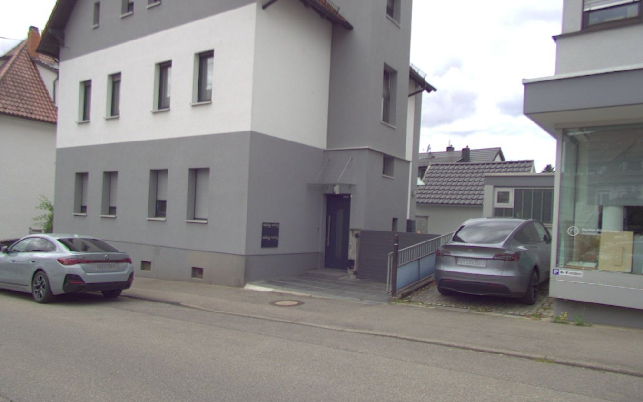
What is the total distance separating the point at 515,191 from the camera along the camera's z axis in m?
15.1

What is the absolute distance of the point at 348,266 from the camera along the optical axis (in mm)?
14863

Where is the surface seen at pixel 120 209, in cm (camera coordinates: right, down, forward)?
(-660, 28, 1509)

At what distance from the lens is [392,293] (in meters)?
12.1

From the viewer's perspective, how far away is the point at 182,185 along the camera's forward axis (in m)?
13.5

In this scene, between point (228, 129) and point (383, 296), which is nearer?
point (383, 296)

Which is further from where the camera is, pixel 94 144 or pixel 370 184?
pixel 94 144

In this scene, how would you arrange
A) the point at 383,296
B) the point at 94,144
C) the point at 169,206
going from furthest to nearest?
1. the point at 94,144
2. the point at 169,206
3. the point at 383,296

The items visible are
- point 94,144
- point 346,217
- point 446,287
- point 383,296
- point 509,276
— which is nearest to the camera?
point 509,276

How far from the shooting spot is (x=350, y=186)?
14601mm

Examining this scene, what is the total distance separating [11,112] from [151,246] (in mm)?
13993

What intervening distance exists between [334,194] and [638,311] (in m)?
8.63

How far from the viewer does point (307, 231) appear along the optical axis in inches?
568

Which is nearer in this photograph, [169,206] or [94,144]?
[169,206]

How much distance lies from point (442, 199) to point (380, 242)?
11343mm

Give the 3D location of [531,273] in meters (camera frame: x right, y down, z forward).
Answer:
(4.03, 1.35, 9.48)

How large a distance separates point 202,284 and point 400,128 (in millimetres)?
8503

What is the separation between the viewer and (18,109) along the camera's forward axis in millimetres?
22801

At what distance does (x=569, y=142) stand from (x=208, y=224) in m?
8.78

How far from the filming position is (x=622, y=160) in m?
8.54

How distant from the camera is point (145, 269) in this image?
14389 mm

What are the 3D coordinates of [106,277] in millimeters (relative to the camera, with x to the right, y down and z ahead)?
(-4534, 1563, 9654)

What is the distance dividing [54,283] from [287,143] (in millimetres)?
6942
